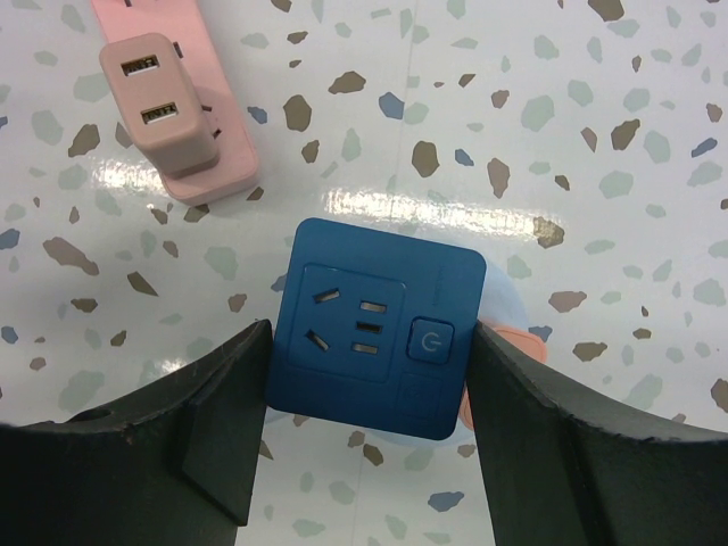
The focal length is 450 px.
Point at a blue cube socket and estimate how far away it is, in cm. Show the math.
Location: (378, 319)
Edges: (279, 310), (469, 348)
Size in the image = sqrt((469 - 279)**2 + (348 - 310)**2) = 194 px
Physical size ~ 5.8 cm
Distance from the camera = focal length * physical size / size in the image = 450 * 5.8 / 194 = 13.5 cm
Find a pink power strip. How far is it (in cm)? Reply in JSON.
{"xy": [125, 19], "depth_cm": 19.8}
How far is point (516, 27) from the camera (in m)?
0.238
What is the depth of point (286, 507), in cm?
24.0
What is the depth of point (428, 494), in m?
0.244
